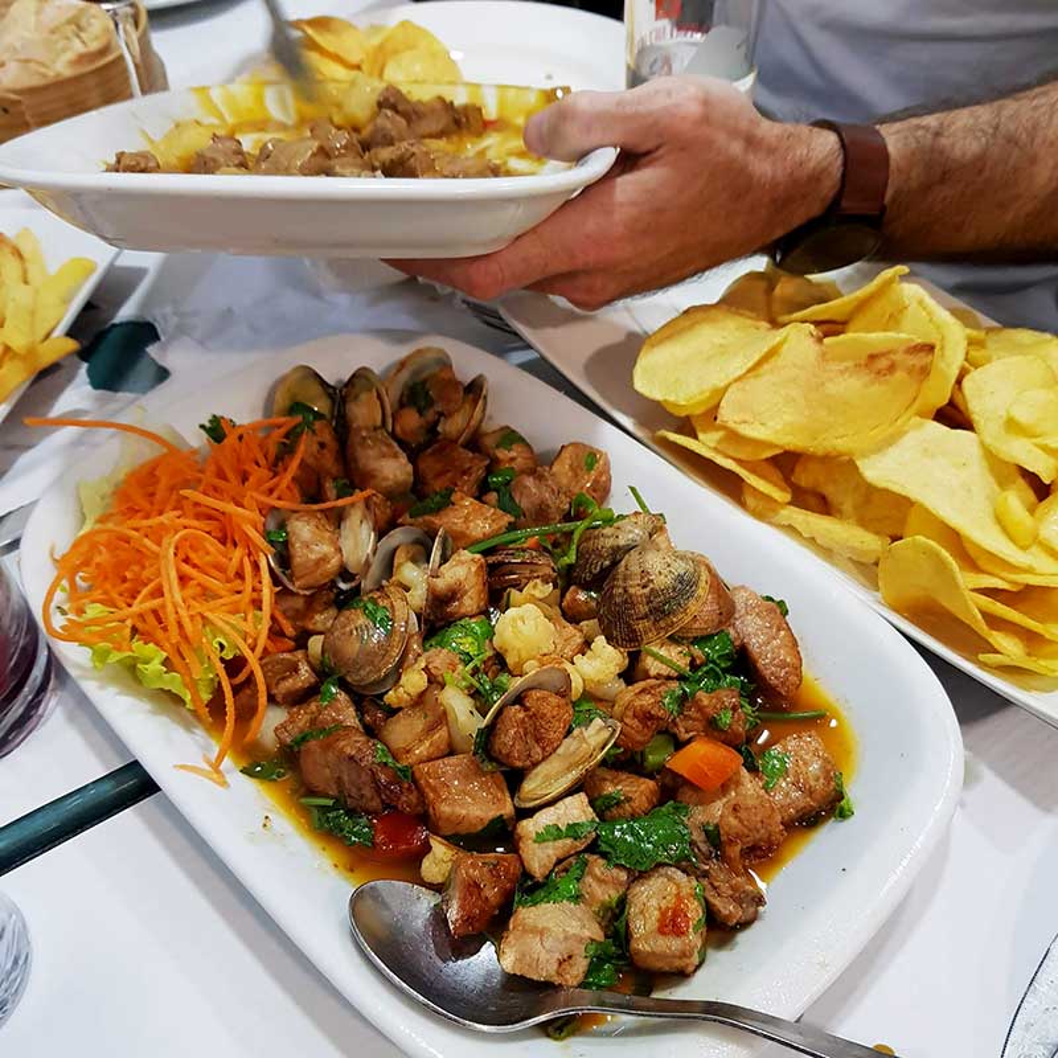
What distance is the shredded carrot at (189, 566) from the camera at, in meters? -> 0.484 meters
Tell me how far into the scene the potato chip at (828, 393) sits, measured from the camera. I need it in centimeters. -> 51.9 centimeters
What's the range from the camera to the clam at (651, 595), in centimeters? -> 47.2 centimeters
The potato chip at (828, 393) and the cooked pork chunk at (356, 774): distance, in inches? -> 8.3 inches
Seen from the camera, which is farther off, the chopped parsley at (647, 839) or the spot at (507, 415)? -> the spot at (507, 415)
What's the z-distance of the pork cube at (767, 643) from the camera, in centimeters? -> 47.5 centimeters
